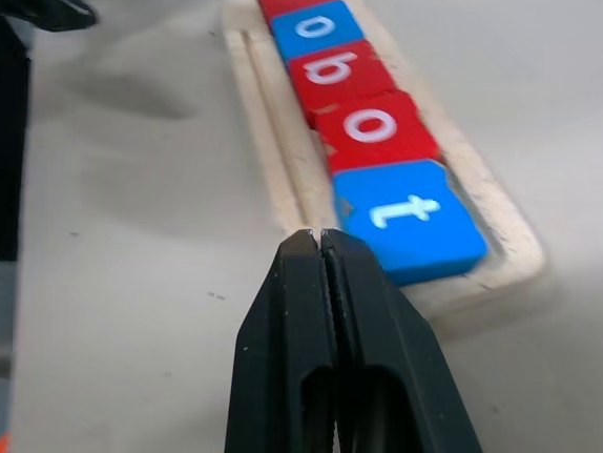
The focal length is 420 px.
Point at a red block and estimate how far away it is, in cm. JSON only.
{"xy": [342, 74], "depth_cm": 14.1}
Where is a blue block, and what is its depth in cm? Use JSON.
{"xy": [401, 208], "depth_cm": 10.4}
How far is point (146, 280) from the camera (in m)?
0.118
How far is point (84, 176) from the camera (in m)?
0.150
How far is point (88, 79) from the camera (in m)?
0.188
